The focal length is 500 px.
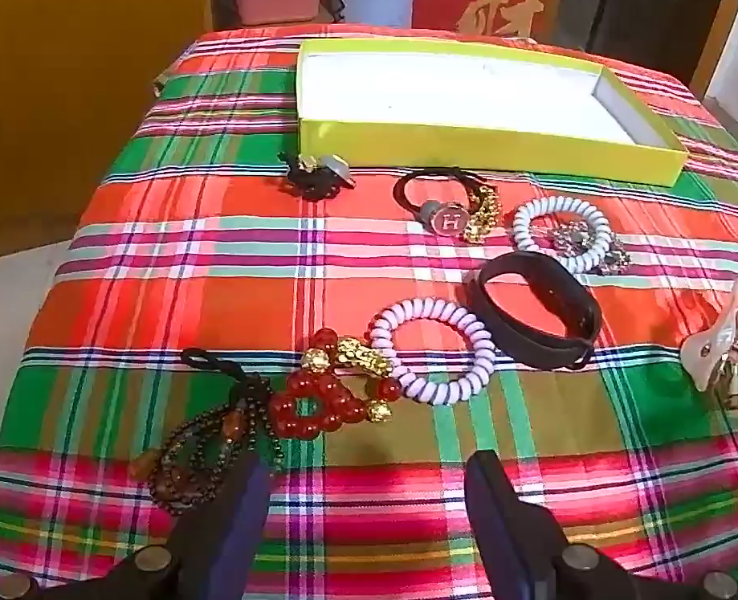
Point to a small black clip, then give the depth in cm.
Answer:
(316, 174), 26.2 cm

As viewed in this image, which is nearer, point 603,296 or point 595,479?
point 595,479

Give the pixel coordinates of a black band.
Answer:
[541,323]

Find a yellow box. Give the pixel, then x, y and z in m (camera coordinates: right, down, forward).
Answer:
(489, 144), at (0.073, -0.096, 0.287)

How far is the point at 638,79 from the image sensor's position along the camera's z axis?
1.542 ft

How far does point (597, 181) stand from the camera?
314mm

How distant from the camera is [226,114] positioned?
33.8 centimetres

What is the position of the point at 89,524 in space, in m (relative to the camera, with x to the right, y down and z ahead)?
(-0.106, 0.083, 0.150)

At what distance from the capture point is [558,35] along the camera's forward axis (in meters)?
1.650

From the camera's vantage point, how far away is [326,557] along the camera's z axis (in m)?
0.154

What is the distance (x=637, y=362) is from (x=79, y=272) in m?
0.288

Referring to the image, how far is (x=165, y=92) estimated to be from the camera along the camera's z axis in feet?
1.200

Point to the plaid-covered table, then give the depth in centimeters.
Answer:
(377, 576), 15.0 centimeters

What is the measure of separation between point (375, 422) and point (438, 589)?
0.227 ft

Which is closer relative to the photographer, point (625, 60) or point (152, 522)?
point (152, 522)

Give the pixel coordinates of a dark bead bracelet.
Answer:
(208, 455)

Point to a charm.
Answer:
(445, 206)

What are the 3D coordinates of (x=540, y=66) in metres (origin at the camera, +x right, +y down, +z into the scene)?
(0.154, -0.214, 0.394)

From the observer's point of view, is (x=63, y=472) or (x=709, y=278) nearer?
(x=63, y=472)

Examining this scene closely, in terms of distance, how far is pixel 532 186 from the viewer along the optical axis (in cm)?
29.6

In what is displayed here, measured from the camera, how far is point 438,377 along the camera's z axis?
205 mm

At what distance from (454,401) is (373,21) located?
107.7cm

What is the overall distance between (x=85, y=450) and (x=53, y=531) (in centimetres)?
3.7
